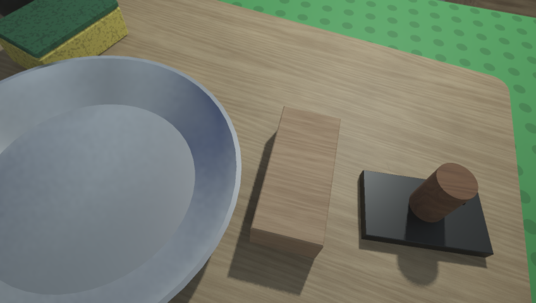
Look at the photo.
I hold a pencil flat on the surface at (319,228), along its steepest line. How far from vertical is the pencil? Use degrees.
about 90 deg
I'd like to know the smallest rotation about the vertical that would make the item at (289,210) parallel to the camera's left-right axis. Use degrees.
about 77 deg
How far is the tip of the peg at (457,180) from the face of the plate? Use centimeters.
about 3.9 cm
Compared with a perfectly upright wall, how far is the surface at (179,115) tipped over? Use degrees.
about 57 deg
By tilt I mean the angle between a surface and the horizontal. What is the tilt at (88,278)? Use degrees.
about 0 deg
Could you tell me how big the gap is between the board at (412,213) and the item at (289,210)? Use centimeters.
about 2.5 cm
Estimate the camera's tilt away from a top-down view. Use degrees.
about 33 deg
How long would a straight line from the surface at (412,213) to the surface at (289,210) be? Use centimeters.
about 9.2 cm
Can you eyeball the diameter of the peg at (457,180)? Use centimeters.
about 2.5 cm
